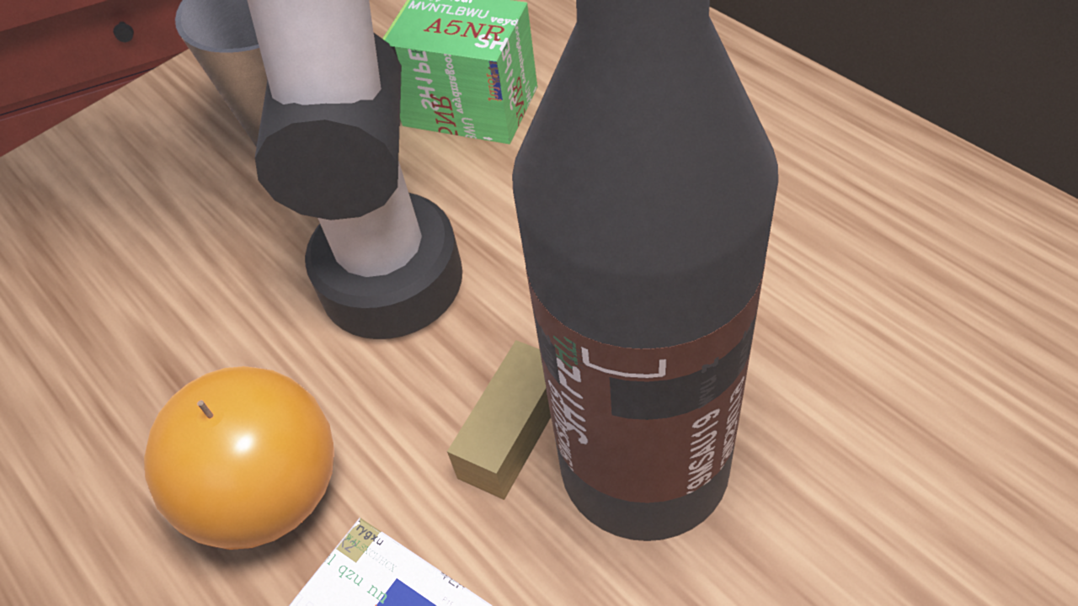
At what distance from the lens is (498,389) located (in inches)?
16.24

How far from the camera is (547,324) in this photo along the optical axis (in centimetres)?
29.2

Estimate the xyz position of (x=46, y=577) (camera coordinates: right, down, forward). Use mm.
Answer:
(-218, 122, 409)

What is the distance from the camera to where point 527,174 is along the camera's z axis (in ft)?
0.835

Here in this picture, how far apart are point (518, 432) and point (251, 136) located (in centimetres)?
25.8

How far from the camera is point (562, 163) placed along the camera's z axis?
0.783ft

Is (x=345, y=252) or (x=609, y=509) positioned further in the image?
(x=345, y=252)

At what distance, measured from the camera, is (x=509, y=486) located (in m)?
0.410

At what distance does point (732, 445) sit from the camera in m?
0.365

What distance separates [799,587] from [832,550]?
0.072ft

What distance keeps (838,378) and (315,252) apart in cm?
26.0

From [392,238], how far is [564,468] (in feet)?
0.444

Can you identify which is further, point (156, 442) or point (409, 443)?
point (409, 443)

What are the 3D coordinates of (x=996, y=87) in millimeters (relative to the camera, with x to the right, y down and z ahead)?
(235, -111, 475)

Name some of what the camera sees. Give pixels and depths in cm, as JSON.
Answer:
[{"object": "block", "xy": [504, 424], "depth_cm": 40.2}]

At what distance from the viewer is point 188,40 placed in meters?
0.475

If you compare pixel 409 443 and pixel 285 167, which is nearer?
pixel 285 167

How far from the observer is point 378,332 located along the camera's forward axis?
0.459 metres
